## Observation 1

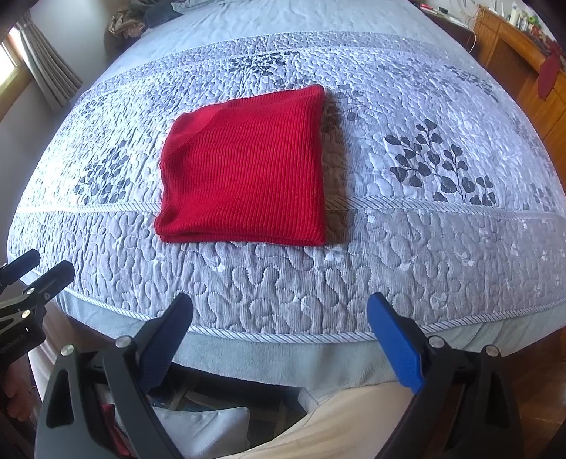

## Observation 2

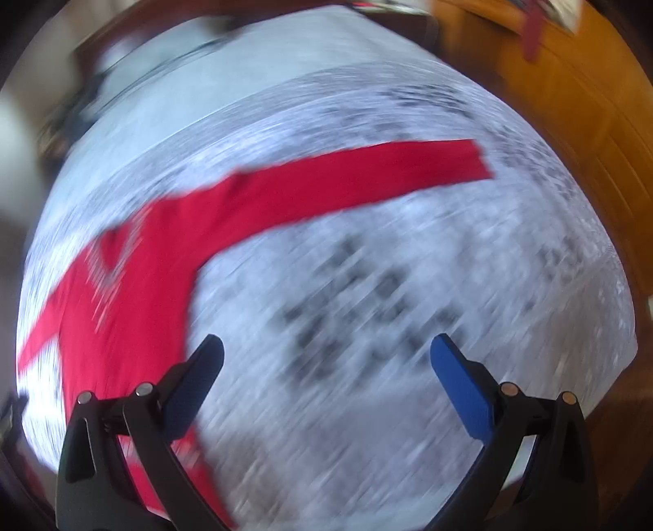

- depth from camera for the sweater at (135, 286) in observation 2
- 31.9 centimetres
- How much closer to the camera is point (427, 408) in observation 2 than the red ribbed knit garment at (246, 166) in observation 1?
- 5.5 centimetres
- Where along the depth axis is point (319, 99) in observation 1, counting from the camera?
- 30.9 centimetres
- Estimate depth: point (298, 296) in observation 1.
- 23.7 centimetres
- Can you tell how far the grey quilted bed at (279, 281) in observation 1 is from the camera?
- 24.5 centimetres
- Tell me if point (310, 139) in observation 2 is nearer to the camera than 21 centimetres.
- no
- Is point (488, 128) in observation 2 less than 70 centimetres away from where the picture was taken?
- yes
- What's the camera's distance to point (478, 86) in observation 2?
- 40.3 centimetres
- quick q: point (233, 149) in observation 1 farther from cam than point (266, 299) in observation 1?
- yes
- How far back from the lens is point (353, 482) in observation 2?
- 18.9 centimetres
